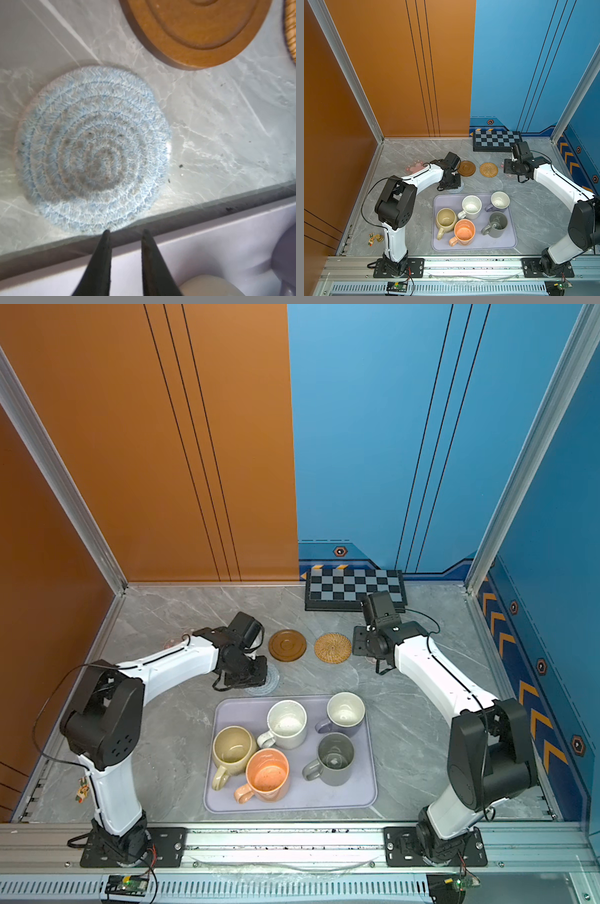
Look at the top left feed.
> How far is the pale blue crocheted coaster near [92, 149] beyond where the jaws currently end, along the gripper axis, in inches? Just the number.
1.5
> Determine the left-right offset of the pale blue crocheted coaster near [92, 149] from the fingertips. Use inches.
left: 0.8
